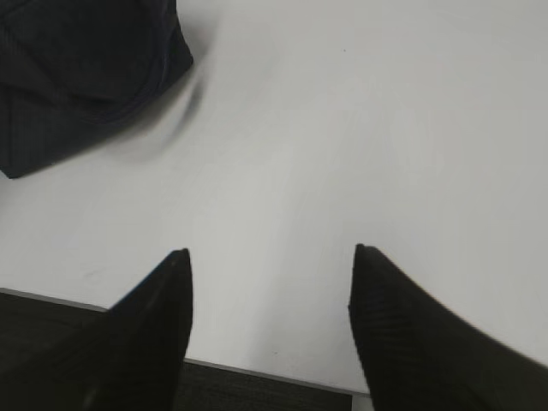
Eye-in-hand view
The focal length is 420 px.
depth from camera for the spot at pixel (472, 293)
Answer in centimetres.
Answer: 34.9 centimetres.
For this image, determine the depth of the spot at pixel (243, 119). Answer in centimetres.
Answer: 46.3 centimetres.
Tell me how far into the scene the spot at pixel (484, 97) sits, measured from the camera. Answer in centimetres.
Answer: 47.9 centimetres.
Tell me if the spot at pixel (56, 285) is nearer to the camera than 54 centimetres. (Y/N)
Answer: Y.
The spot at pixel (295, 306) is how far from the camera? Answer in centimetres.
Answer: 34.4 centimetres.
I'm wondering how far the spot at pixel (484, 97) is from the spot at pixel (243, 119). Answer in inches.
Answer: 10.7 inches.
